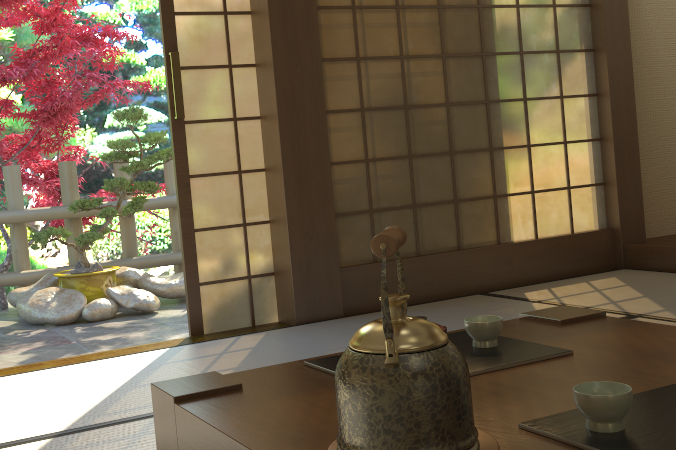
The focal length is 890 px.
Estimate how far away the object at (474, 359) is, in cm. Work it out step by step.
Edges: (323, 355), (566, 355)
Actual span ~ 45.7 cm
Apparent span = 566 - 323 = 243 px
Depth = focal length * actual span / apparent span = 890 * 45.7 / 243 = 167.4 cm
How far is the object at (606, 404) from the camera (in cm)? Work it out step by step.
Edges: (573, 397), (632, 397)
Actual span ~ 7.8 cm
Apparent span = 632 - 573 = 59 px
Depth = focal length * actual span / apparent span = 890 * 7.8 / 59 = 117.7 cm
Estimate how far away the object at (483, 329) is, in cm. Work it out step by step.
Edges: (464, 326), (502, 326)
Actual span ~ 7.3 cm
Apparent span = 502 - 464 = 38 px
Depth = focal length * actual span / apparent span = 890 * 7.3 / 38 = 171.0 cm
